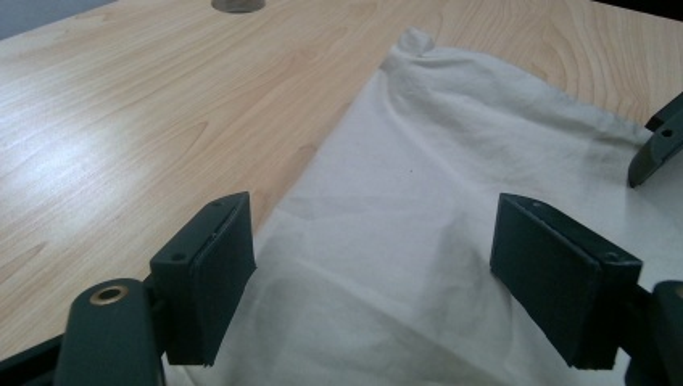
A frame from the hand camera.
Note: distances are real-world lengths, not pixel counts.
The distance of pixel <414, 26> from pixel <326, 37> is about 3.3 in.
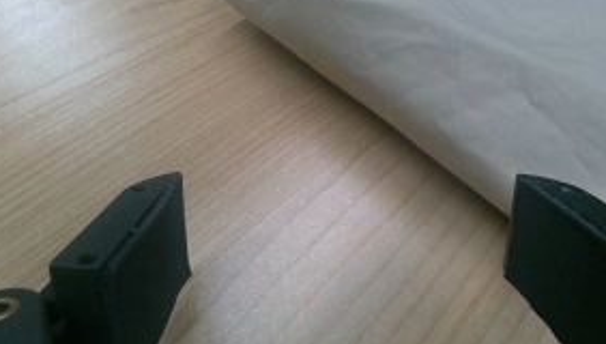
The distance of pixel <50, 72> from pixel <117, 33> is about 1.0 in.
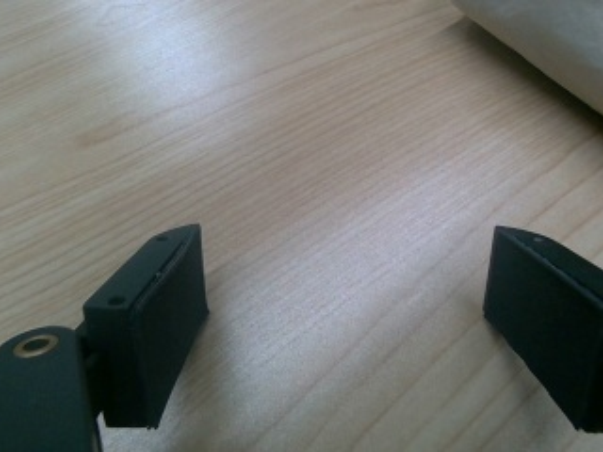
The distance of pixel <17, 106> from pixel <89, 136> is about 1.3 in.
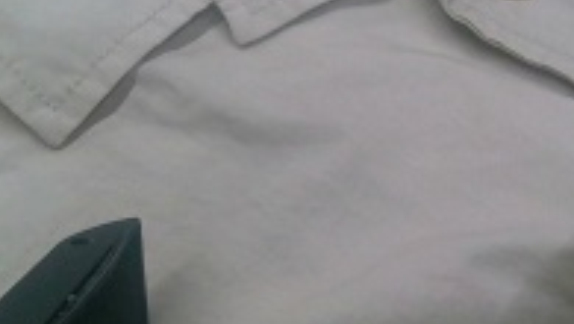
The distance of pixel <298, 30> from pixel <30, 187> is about 2.4 in.
